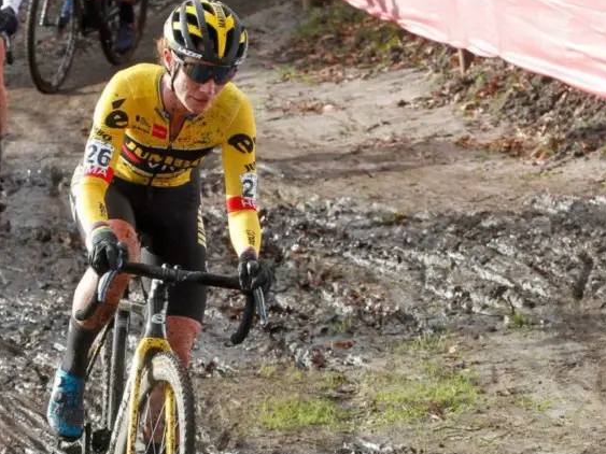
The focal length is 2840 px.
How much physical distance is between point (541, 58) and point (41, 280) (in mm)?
6324

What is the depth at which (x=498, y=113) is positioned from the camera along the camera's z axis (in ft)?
83.1

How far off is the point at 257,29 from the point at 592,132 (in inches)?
351

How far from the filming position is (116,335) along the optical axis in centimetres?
1120

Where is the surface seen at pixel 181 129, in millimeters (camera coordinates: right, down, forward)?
(-498, -399, 11654)

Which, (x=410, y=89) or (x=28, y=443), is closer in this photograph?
(x=28, y=443)

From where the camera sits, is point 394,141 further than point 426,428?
Yes

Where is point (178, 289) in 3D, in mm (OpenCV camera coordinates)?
(-504, 254, 11485)

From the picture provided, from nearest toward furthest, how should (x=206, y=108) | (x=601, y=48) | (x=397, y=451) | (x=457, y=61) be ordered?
1. (x=206, y=108)
2. (x=397, y=451)
3. (x=601, y=48)
4. (x=457, y=61)

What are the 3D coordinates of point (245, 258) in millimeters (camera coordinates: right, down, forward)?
(-211, 118, 10537)

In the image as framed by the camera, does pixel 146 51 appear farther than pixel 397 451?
Yes

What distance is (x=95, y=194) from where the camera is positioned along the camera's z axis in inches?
438

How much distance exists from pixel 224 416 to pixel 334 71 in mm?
13737

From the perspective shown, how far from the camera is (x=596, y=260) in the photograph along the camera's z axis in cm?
1892

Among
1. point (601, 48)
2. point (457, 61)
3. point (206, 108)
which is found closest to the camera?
point (206, 108)

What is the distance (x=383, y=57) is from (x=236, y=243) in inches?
716

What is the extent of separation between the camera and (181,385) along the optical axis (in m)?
9.97

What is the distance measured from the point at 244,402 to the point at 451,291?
2.88 m

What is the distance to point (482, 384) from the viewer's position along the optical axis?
16008mm

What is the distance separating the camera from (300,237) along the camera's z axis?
20673 mm

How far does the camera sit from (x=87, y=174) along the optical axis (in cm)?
1127

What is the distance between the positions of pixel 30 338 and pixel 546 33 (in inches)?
298

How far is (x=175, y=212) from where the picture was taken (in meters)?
11.9
